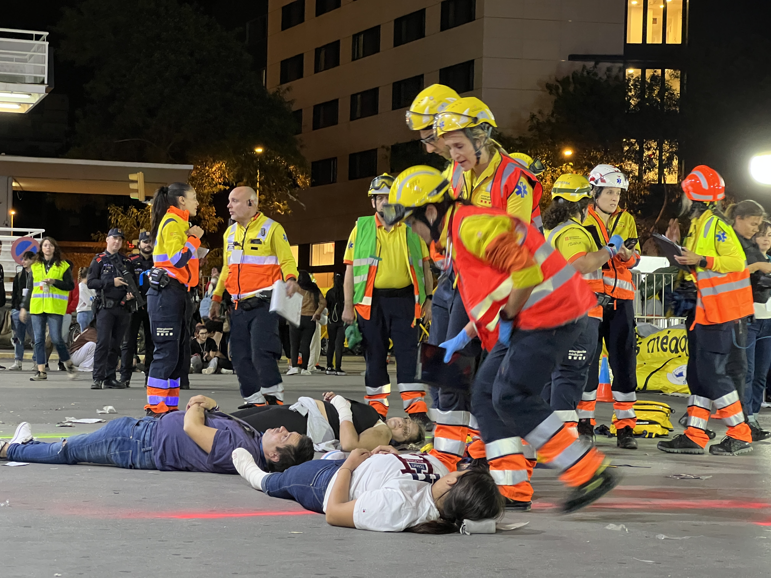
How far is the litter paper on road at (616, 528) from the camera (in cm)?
477.0
